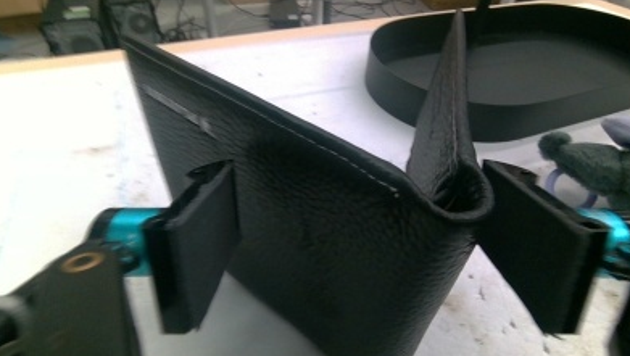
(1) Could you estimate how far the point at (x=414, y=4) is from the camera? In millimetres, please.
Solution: 2454 mm
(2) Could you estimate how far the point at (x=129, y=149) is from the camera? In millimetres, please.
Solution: 226 mm
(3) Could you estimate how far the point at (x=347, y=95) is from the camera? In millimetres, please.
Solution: 280 mm
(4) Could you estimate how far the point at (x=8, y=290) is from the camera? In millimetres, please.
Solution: 154 mm
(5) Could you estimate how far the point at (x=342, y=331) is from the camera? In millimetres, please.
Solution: 122 mm
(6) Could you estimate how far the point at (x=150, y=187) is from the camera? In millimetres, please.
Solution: 201 mm
